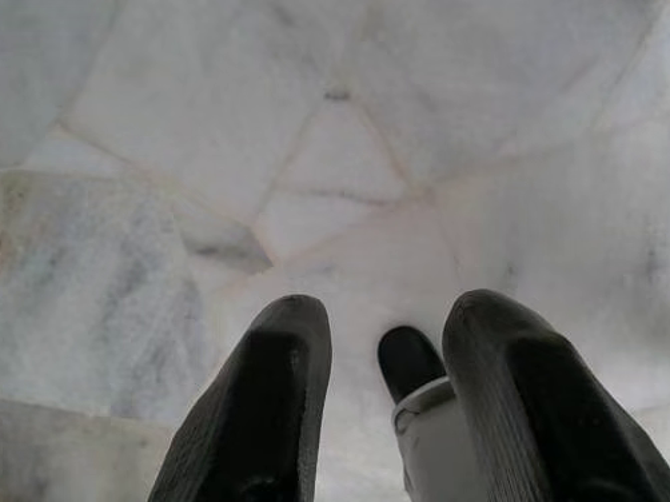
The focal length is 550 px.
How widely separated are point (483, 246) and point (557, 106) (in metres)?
0.18

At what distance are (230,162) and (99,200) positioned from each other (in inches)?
7.39

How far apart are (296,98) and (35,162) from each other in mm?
374

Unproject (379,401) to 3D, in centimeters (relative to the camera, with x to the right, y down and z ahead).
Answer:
(5.5, 18.2, 65.6)

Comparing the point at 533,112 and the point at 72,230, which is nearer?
the point at 533,112

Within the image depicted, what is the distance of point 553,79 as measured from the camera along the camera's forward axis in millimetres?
642

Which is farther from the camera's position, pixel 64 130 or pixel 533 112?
pixel 64 130

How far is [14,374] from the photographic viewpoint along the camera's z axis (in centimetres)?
74.4

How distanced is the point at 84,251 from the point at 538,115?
1.967ft

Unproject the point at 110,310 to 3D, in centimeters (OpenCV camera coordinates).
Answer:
(-29.4, 7.8, 72.1)

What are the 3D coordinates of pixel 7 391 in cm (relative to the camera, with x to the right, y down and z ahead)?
(-44.4, 19.1, 74.4)

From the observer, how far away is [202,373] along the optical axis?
0.69 meters

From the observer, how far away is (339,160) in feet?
2.21

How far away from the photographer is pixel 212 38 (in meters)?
0.71

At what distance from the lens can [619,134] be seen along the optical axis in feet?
2.06

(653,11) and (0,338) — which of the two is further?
(0,338)

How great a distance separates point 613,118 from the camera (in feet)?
2.06

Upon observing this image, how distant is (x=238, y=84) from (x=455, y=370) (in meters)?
0.67

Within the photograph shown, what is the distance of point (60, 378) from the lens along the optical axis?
731 mm

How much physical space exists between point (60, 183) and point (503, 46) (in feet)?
1.96

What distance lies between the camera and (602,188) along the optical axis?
62.8cm
